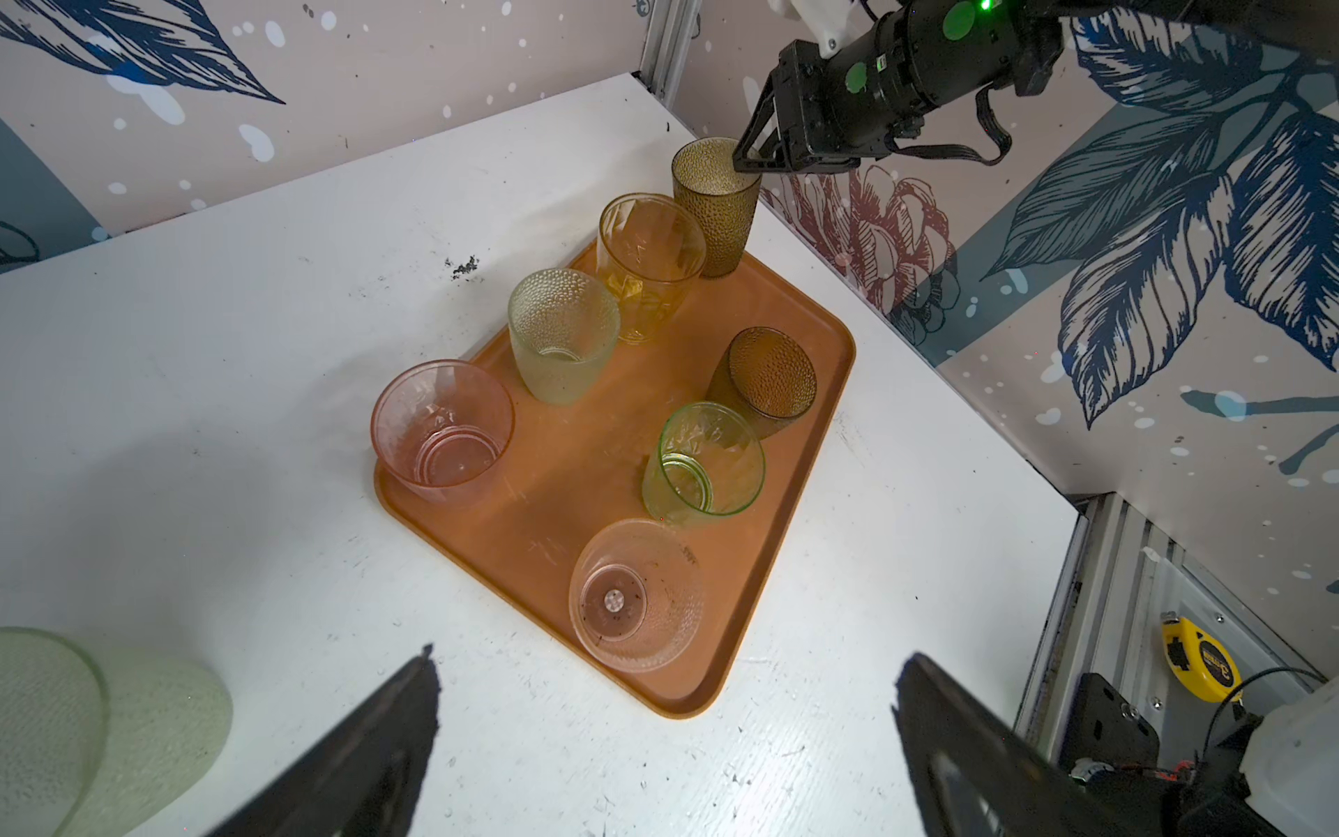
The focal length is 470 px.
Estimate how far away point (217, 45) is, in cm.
32.1
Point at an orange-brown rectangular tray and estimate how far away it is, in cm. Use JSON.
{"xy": [569, 486], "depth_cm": 34.7}
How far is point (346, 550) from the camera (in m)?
0.293
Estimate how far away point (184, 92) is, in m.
0.324
